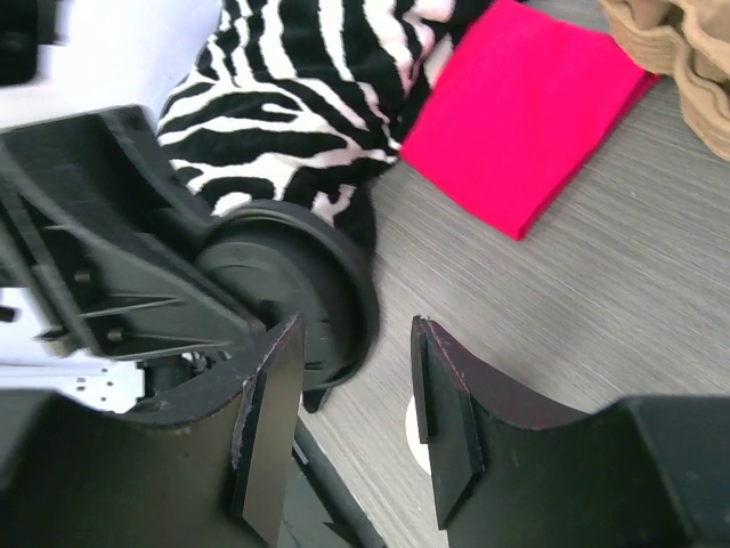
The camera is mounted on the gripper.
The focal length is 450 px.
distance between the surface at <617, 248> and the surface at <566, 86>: 17.6 centimetres
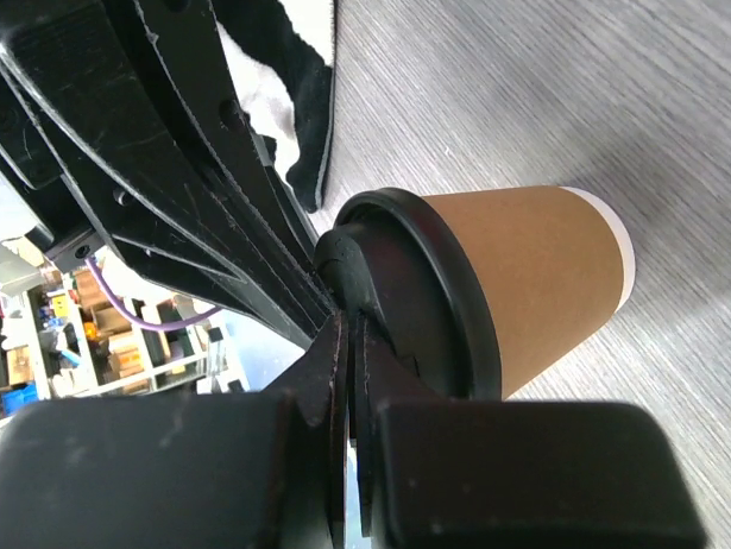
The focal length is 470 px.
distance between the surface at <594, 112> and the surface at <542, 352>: 9.6 centimetres
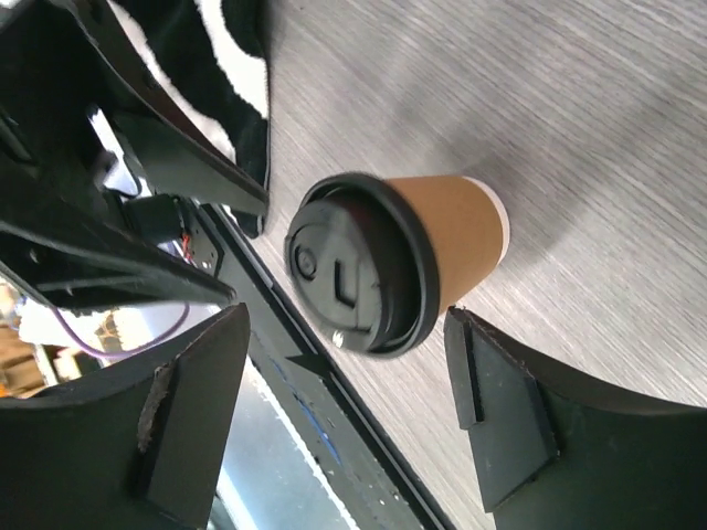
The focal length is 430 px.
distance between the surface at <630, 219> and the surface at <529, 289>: 6.4 centimetres
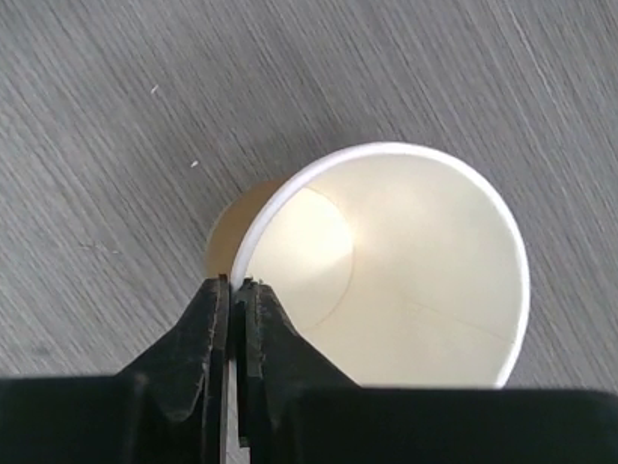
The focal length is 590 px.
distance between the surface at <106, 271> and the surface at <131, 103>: 7.1 centimetres
